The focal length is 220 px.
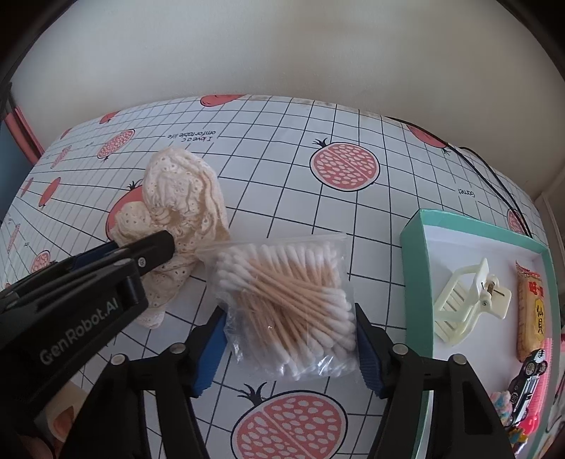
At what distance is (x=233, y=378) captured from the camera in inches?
4.20

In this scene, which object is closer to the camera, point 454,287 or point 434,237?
point 454,287

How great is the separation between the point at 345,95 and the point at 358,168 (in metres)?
0.195

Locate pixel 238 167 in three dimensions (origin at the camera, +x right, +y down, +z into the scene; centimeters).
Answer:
(-4.2, -7.1, 17.8)

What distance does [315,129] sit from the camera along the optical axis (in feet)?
0.670

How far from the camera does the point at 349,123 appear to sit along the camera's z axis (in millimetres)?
212

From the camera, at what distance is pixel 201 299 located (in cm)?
12.7

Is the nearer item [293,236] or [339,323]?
[339,323]

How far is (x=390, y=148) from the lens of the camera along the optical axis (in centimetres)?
19.4

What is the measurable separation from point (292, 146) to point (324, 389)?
19.8 centimetres

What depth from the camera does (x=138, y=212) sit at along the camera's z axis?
0.363 feet

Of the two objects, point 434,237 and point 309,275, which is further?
point 434,237

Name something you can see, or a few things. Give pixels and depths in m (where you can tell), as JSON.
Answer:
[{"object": "lace scrunchie", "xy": [180, 198]}, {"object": "packaged rice cracker", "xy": [531, 311]}, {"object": "small toy car", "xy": [528, 381]}, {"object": "teal-rimmed tray", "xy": [415, 282], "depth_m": 0.116}, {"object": "black cable", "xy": [489, 182]}]

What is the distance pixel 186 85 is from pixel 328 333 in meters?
0.458

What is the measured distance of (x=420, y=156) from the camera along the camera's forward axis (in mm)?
192

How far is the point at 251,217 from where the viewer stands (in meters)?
0.154

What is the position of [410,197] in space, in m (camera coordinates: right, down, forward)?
(0.109, -0.046, 0.165)

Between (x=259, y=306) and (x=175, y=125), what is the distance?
0.850 ft
